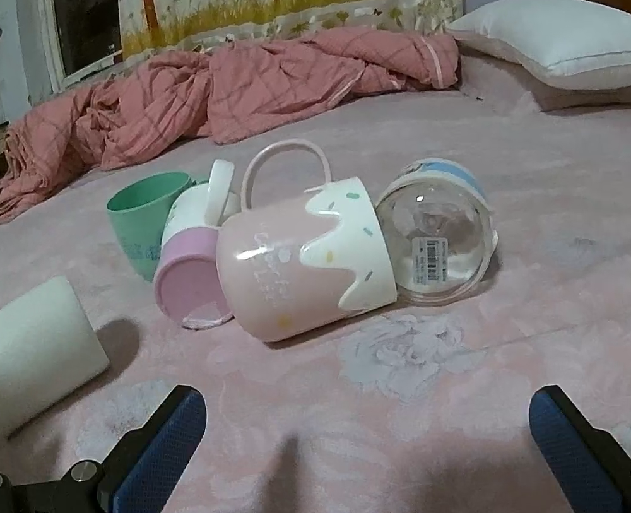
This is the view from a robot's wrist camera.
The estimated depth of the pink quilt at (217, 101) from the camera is 0.997 m.
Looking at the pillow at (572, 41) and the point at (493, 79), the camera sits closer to the pillow at (572, 41).
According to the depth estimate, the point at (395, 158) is 0.515 m from the camera.
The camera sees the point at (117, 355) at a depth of 0.257 m.
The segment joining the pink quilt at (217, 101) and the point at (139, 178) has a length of 0.344 m.
